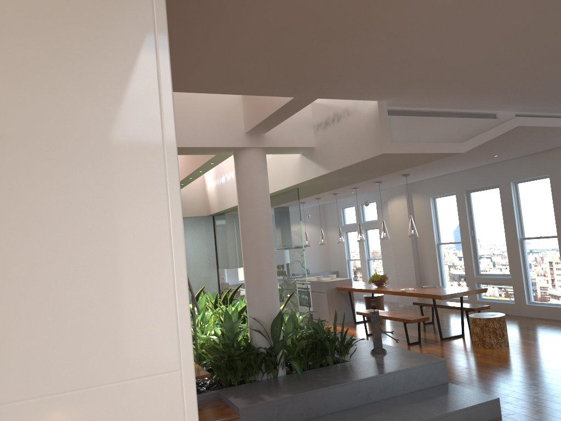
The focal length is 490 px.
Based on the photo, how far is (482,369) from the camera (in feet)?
17.9

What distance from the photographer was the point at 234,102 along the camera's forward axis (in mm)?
4708

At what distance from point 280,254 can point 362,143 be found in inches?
98.6

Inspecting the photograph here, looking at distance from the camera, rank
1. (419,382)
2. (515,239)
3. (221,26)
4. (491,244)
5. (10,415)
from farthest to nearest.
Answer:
(491,244) → (515,239) → (419,382) → (221,26) → (10,415)

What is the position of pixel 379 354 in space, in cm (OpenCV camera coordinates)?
(103, 150, 506)

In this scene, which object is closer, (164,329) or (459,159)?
(164,329)

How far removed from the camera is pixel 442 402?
4100 mm

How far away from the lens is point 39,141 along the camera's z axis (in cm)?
105

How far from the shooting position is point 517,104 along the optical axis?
15.0 feet

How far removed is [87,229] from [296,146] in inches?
156

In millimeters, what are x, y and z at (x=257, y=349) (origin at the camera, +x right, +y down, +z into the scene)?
(-208, 1273, 4454)

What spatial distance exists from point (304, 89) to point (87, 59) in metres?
2.56

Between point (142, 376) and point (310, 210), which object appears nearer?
point (142, 376)

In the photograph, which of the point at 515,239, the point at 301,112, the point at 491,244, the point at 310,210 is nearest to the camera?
the point at 301,112

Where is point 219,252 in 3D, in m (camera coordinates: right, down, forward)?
(-1.09, 0.76, 8.77)

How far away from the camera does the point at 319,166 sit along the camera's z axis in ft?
16.3

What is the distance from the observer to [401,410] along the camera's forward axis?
4.01m

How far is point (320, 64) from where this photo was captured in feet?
10.1

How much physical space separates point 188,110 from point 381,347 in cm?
311

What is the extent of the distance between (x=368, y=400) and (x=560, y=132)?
3.49 metres

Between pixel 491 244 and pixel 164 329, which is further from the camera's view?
pixel 491 244

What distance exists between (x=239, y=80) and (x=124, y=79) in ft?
7.10

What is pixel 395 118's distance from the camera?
13.9ft
